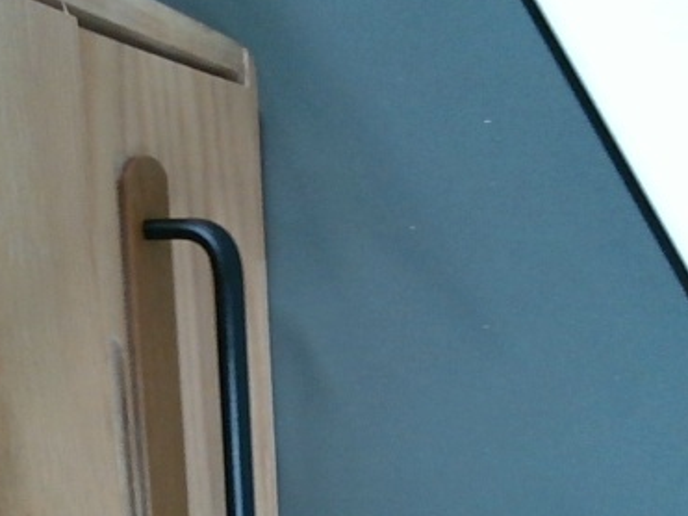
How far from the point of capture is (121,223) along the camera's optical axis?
23.1 centimetres

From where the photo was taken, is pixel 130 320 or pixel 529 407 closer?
pixel 130 320

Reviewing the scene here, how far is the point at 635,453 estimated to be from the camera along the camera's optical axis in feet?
1.127

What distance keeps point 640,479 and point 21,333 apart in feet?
0.953

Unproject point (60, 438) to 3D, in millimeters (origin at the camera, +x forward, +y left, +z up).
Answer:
(193, 81, -51)

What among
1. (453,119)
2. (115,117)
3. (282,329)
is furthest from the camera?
(282,329)

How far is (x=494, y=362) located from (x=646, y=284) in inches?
2.97

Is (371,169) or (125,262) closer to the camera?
(125,262)

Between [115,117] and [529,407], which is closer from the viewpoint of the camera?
[115,117]

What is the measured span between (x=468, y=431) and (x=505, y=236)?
99mm

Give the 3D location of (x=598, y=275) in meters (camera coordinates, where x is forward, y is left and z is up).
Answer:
(0.339, -0.114, -0.009)

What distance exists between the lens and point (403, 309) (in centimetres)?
36.3

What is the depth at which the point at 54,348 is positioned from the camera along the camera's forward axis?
0.631 ft

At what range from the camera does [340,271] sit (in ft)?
1.209

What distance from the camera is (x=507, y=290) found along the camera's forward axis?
349 mm

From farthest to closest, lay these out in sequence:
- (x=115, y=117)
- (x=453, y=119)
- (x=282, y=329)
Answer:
(x=282, y=329) → (x=453, y=119) → (x=115, y=117)

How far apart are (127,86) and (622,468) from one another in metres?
0.279

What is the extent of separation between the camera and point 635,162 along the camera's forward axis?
1.071 feet

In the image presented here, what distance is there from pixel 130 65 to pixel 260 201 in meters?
0.138

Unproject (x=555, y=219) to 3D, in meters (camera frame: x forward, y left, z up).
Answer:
(0.341, -0.095, 0.017)

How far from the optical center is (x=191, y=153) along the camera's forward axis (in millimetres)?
285

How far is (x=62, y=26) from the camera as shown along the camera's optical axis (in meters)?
0.202

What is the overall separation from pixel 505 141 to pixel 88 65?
19.8 centimetres
